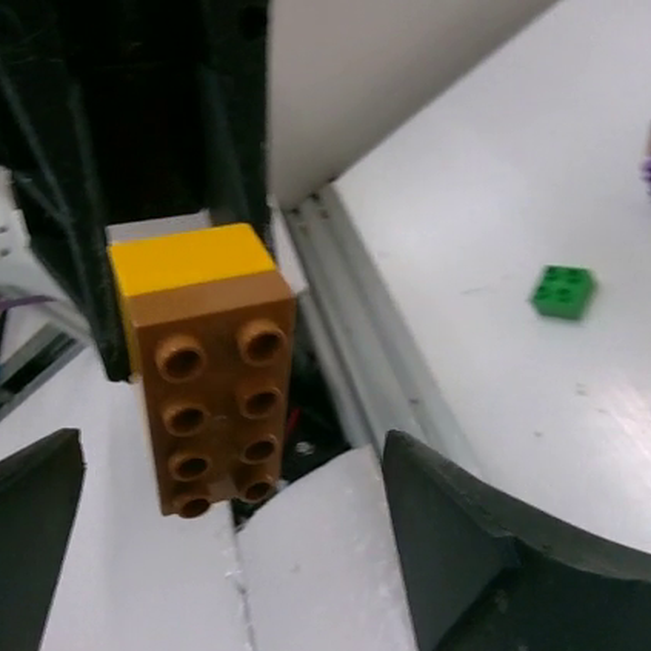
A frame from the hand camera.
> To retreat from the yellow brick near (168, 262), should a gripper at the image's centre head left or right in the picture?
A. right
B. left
A
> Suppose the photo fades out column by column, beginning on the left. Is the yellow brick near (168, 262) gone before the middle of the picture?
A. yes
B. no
A
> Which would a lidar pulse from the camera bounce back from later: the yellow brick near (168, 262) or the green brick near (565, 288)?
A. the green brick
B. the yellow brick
A
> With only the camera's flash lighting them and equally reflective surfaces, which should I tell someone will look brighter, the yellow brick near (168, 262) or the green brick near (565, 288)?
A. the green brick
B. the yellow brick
B
